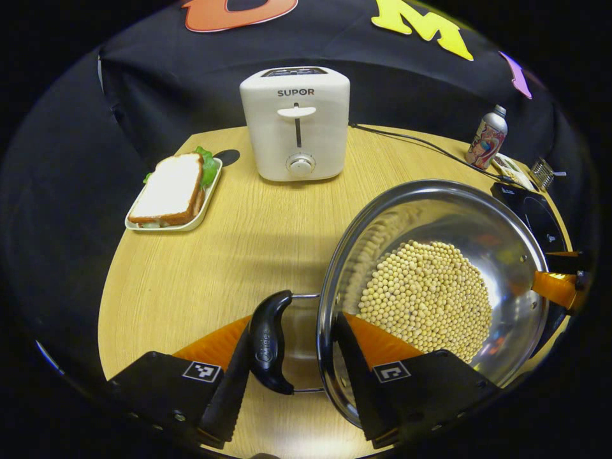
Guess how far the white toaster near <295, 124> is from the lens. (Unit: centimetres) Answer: Estimated at 18.4 cm.
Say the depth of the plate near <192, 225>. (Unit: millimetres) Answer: 211 mm.
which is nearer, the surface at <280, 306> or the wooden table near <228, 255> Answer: The surface at <280, 306>.
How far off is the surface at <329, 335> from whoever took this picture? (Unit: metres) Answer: Somewhere near 0.105 m.
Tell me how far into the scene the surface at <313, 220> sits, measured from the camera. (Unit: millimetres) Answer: Maybe 228 mm.
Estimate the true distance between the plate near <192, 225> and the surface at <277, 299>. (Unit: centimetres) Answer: My estimate is 15.5 cm.
